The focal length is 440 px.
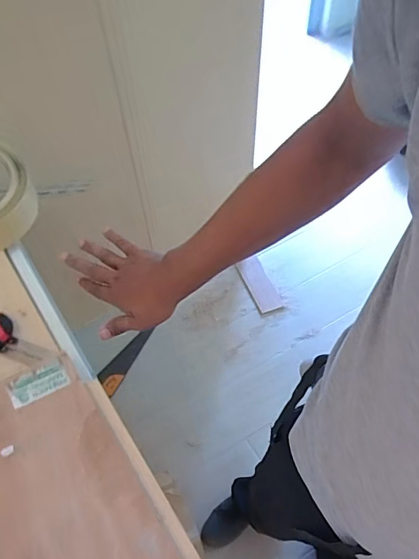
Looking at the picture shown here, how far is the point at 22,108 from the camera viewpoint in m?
1.144

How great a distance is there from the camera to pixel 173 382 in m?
1.463

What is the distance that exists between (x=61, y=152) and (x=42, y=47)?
0.272 meters

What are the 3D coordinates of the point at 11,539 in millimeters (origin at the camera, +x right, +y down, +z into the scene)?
(-230, 298, 452)

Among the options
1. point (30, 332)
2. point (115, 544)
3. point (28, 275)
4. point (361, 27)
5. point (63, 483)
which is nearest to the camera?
point (361, 27)

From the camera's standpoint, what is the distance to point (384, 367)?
0.274m

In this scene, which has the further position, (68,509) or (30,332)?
(30,332)

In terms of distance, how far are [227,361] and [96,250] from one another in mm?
946

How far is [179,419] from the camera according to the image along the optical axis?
1.369 meters

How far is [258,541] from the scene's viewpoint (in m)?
1.108

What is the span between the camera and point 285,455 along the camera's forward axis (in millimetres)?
511

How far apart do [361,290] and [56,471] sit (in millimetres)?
1366

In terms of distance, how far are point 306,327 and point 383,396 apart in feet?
4.297

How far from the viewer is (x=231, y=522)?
109.6cm

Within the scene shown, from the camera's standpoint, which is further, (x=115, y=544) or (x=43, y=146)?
(x=43, y=146)

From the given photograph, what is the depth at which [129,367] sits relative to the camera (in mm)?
1495

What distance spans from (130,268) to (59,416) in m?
0.210

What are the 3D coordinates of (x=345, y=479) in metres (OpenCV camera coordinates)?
(0.118, 0.174, 0.341)

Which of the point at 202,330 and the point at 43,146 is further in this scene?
the point at 202,330

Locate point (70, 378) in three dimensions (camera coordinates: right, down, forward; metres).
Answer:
(-0.186, 0.139, 0.581)

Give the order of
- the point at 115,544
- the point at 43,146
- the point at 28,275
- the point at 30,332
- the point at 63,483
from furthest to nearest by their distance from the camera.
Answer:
the point at 43,146 > the point at 28,275 > the point at 30,332 > the point at 63,483 > the point at 115,544

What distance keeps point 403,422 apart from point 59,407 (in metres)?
0.445

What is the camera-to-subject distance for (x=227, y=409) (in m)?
1.398
